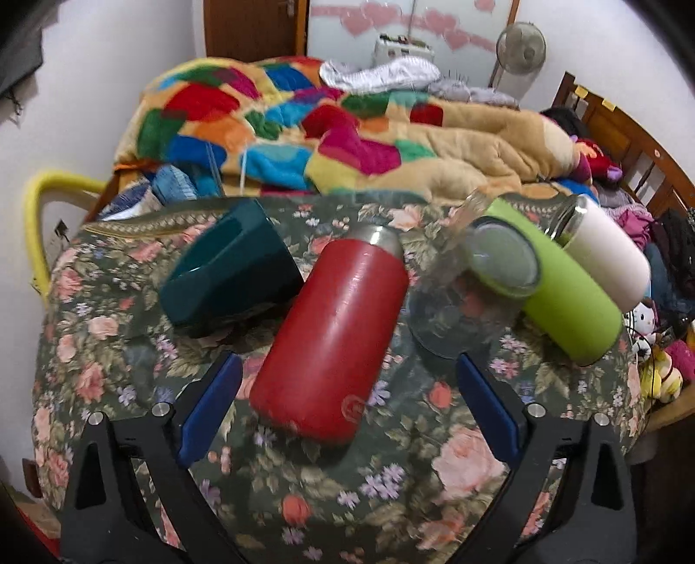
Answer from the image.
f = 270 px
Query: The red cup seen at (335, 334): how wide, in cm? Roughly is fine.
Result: 6 cm
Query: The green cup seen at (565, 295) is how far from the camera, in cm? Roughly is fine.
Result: 16 cm
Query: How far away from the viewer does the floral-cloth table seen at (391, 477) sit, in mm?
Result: 133 mm
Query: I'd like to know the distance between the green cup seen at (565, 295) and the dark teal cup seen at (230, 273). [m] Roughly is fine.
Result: 0.23 m
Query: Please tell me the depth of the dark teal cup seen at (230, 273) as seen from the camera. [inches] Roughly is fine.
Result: 5 in
